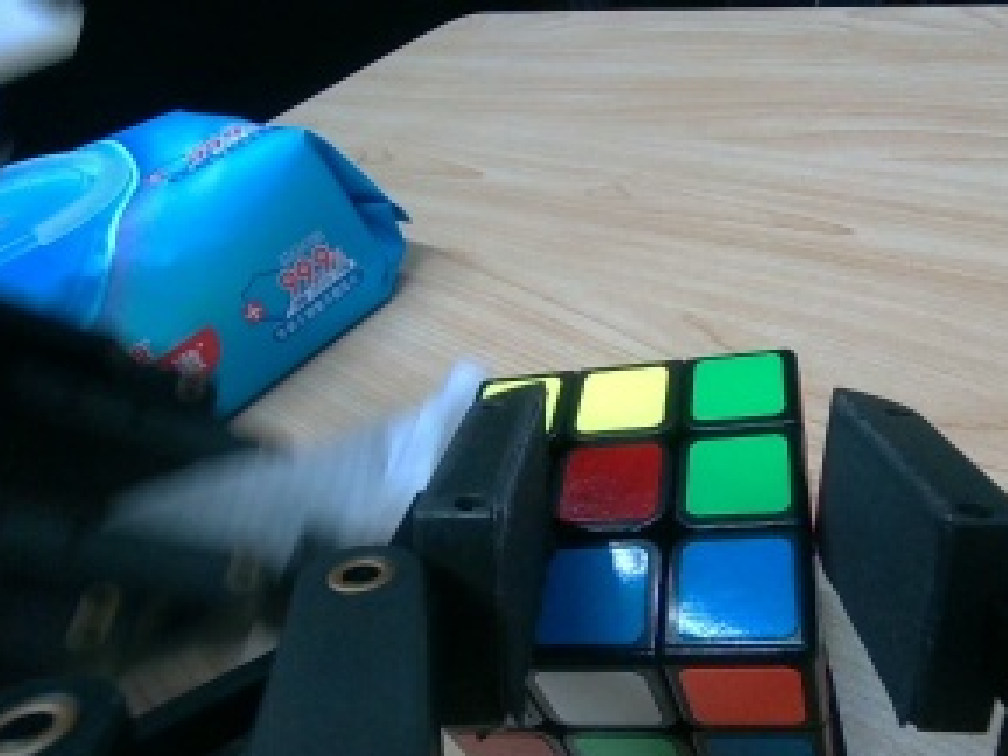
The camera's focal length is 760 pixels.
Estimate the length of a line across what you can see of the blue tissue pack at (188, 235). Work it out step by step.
Actual span ≈ 13.1 cm
Edges: (28, 157), (358, 319)
Span in pixels = √((358 - 28)² + (319 - 157)²) = 368 px
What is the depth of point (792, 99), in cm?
32.5
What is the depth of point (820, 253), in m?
0.24
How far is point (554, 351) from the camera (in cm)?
23.6
